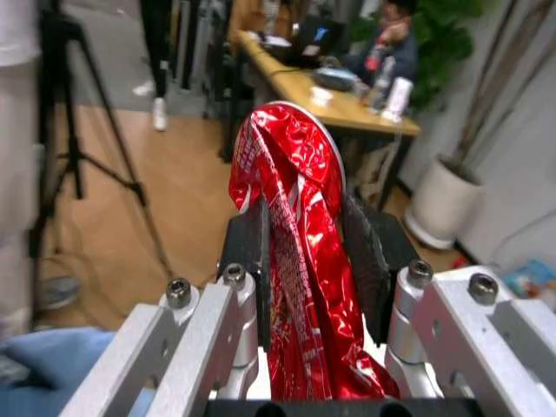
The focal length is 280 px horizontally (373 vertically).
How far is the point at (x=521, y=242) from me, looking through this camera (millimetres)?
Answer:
I'd estimate 1949 millimetres.
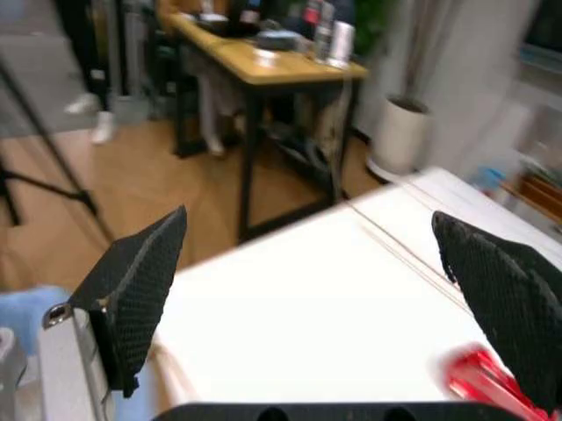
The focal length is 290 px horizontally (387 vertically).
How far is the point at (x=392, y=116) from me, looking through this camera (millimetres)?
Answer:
I'd estimate 2095 millimetres.
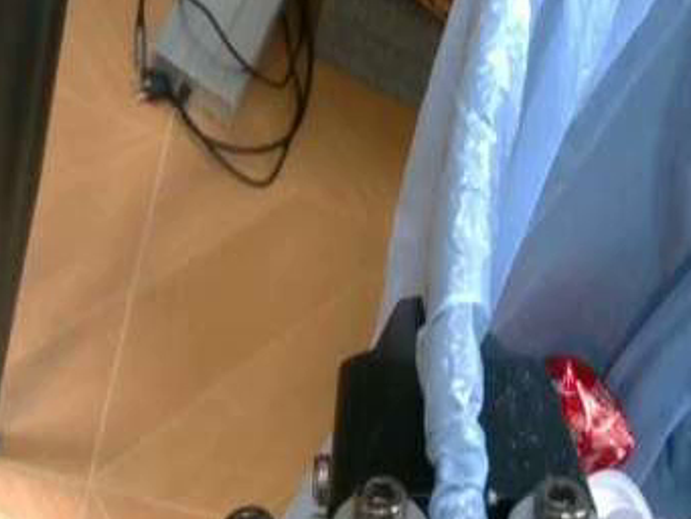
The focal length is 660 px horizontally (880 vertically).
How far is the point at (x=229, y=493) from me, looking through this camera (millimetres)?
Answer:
I'd estimate 819 millimetres.
